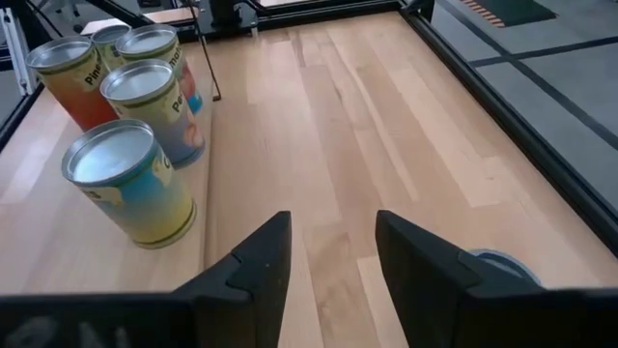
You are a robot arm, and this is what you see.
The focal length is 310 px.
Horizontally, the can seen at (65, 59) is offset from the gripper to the left.
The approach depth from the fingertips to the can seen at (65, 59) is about 10.4 inches.
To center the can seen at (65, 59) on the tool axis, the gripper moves 11.0 inches left and 2.1 inches up.
